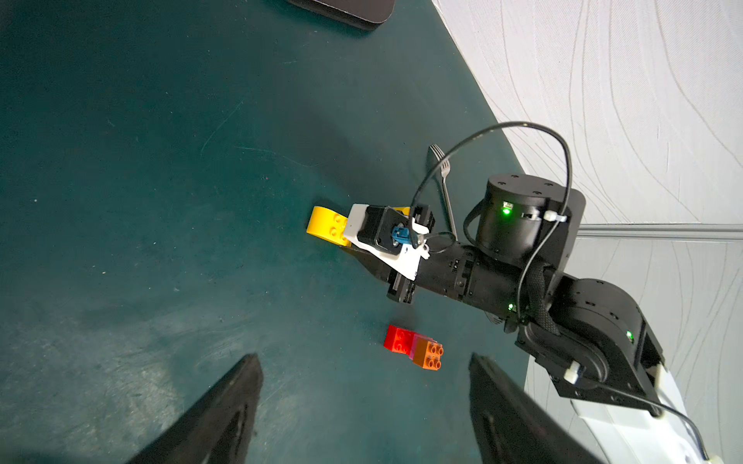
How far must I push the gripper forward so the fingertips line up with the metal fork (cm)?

41.2

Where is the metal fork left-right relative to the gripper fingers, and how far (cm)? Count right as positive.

12.2

